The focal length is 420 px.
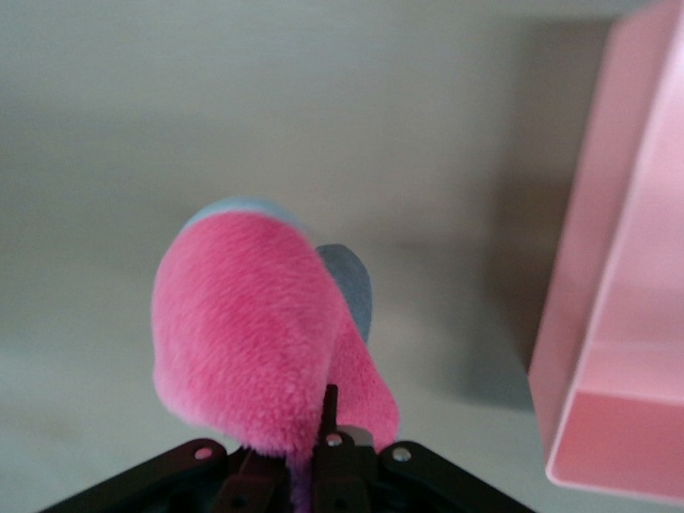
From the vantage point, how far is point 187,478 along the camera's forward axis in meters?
0.101

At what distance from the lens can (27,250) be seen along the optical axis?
0.417 m

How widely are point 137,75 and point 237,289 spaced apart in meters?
0.282

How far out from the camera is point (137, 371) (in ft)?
1.501

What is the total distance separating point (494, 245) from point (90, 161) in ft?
1.188

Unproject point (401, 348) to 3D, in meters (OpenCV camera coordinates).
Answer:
(0.054, 0.087, 0.396)

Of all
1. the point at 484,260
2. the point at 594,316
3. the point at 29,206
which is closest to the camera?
the point at 594,316

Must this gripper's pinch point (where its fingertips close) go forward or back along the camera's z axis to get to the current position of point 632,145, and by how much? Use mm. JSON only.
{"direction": "forward", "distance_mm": 62}

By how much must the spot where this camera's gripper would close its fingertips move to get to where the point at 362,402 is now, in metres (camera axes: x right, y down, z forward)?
(0.018, -0.001, 0.004)

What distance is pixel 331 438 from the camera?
0.385ft

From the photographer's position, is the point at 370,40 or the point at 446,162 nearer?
the point at 370,40

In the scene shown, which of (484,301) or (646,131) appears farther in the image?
(484,301)

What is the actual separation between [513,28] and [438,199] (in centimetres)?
12.9

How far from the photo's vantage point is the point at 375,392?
172 mm

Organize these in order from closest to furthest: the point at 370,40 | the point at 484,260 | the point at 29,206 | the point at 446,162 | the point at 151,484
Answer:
the point at 151,484, the point at 370,40, the point at 446,162, the point at 484,260, the point at 29,206

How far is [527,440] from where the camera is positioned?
415mm

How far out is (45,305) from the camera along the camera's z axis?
1.447ft

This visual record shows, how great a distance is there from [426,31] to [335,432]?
27.9 cm

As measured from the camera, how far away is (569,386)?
26.6cm

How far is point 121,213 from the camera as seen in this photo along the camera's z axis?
38.4cm

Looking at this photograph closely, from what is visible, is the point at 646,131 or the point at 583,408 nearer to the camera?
the point at 646,131

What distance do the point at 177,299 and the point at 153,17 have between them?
278 mm

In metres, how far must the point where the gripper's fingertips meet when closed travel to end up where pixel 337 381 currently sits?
0.013

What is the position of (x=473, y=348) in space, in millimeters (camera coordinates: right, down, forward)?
(120, 85, 384)

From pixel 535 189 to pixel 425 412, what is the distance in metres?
0.242

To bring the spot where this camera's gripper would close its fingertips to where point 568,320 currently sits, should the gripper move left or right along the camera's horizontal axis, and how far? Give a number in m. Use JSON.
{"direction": "right", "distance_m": 0.168}

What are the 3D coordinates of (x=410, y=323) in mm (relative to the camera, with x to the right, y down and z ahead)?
(61, 60, 384)
